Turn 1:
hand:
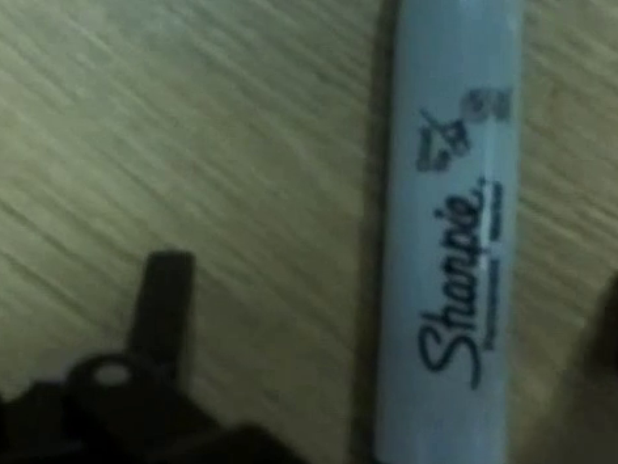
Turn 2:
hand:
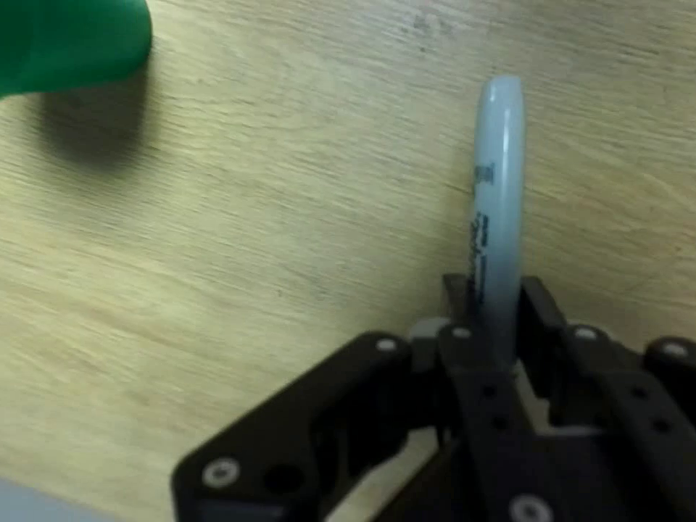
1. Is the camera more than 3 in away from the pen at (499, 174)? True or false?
true
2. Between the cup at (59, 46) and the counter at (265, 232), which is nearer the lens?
the cup
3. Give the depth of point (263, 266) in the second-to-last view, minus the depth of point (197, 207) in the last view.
-4.9 in
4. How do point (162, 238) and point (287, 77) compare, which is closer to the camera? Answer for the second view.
point (287, 77)
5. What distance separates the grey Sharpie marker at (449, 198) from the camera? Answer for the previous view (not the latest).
6.1 in
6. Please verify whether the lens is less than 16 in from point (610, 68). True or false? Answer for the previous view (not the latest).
true
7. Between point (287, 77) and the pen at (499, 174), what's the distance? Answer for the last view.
5.8 in
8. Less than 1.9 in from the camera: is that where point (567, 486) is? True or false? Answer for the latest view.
false
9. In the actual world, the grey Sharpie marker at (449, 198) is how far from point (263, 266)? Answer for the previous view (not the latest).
1.3 in
